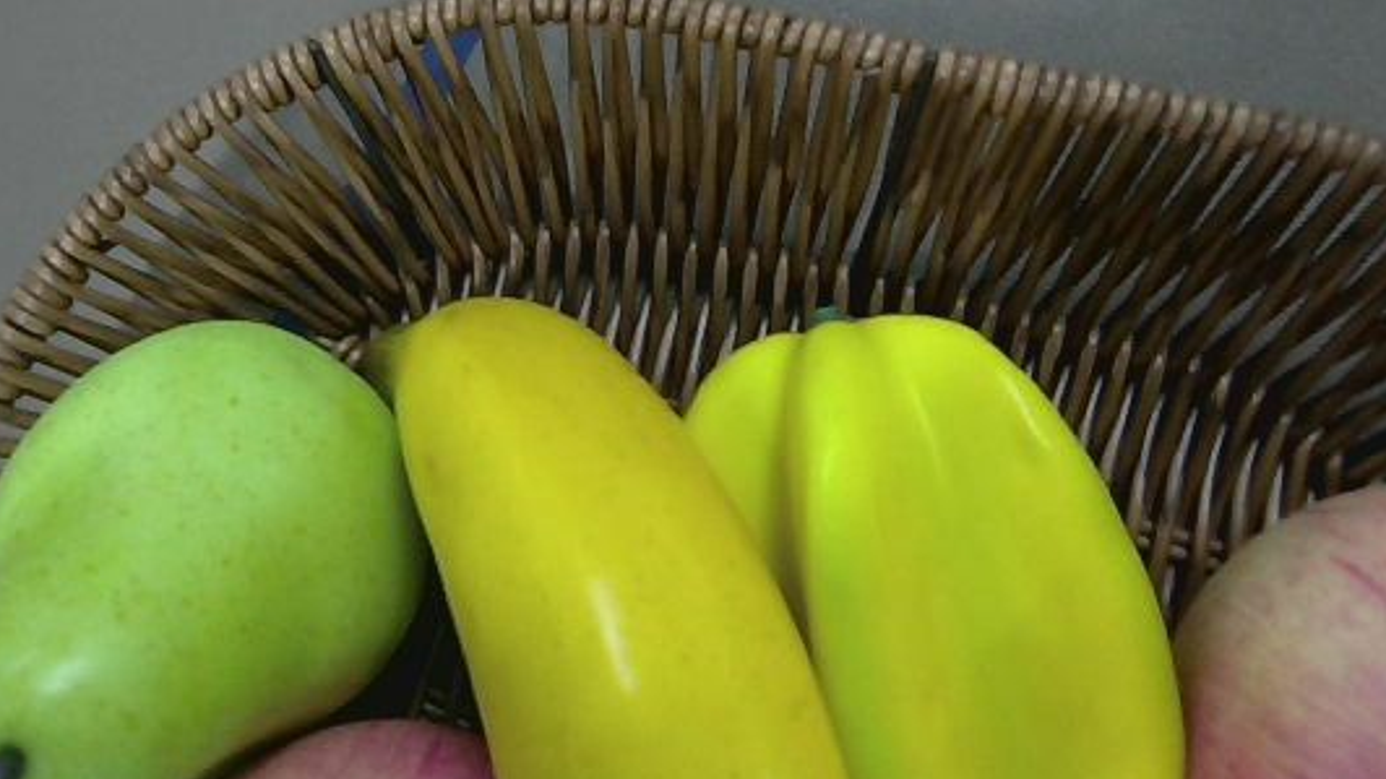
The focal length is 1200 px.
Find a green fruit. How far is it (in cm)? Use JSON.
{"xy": [196, 574], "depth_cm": 16.9}
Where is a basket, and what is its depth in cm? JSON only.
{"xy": [694, 170], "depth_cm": 22.0}
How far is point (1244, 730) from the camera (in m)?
0.15
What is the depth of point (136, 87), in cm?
26.2
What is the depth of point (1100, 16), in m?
0.23
